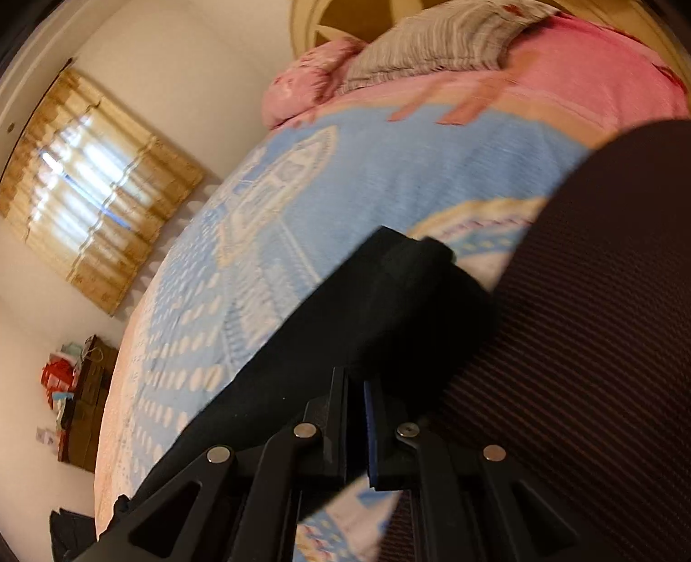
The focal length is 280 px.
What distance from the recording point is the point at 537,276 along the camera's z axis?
0.402 feet

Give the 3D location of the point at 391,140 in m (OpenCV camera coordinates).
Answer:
(0.060, -0.187, 0.334)

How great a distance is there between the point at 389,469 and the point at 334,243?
8.87 inches

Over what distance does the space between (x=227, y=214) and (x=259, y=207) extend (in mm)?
244

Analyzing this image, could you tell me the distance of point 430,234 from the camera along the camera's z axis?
19.7 centimetres

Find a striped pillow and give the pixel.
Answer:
(439,43)

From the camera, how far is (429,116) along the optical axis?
12.28 inches

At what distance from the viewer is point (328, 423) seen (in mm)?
79

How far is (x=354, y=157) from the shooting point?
371mm

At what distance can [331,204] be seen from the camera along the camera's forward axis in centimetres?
32.5

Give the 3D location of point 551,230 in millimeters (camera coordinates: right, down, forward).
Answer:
(120, -32, 131)

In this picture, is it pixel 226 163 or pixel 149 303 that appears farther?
pixel 226 163

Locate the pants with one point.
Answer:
(371, 317)

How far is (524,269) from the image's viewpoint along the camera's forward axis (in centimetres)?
13.0

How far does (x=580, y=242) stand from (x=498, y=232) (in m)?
0.06

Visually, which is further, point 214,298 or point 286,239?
point 214,298

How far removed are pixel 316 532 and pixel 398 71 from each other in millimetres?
752

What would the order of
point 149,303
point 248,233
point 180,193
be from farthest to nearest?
point 180,193
point 149,303
point 248,233

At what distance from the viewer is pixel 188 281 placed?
0.59 m

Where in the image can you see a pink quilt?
(553, 80)
